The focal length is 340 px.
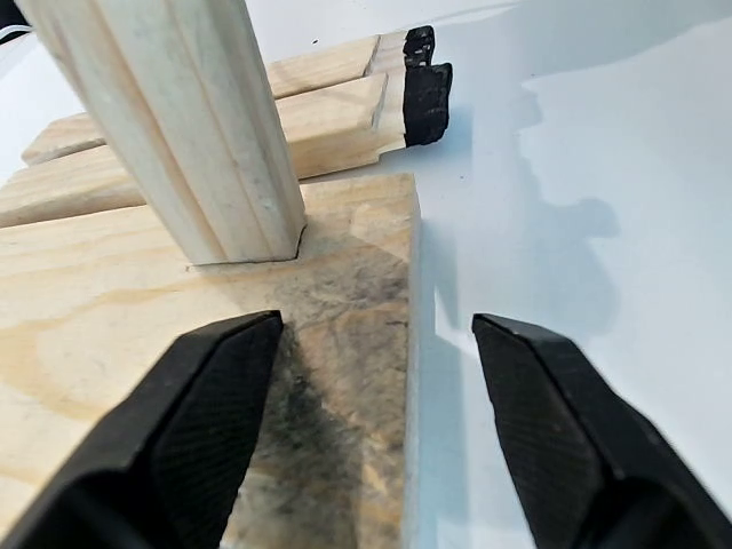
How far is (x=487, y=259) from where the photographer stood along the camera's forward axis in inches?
5.39

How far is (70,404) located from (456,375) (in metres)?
0.11

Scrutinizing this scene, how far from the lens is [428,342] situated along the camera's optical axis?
0.407 feet

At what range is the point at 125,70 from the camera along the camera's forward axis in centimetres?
7.8

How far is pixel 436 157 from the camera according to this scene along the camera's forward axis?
17.5cm

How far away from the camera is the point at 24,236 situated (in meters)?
0.15

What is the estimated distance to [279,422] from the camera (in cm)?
8.5

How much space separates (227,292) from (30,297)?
8.0 centimetres

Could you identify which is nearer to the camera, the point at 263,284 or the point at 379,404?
the point at 379,404

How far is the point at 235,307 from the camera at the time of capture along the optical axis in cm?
10.5

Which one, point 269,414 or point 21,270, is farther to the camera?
point 21,270

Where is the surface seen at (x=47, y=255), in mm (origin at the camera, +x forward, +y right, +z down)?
(137, -130, -17)

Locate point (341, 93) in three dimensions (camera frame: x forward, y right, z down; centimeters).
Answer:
(17.1, -1.6, -10.2)

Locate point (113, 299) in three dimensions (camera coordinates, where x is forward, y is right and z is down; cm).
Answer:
(11.5, -8.6, 0.0)

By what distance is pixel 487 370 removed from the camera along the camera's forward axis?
0.290 feet

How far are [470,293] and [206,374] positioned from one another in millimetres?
97

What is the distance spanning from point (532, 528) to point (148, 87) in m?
0.13

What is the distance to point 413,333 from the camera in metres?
0.10

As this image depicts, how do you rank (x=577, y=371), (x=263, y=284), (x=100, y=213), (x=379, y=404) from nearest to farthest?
1. (x=577, y=371)
2. (x=379, y=404)
3. (x=263, y=284)
4. (x=100, y=213)

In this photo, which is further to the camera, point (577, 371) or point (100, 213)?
point (100, 213)

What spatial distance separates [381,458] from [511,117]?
0.18m

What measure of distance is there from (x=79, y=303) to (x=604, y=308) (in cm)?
17.7

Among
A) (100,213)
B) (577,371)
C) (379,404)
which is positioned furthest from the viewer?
(100,213)
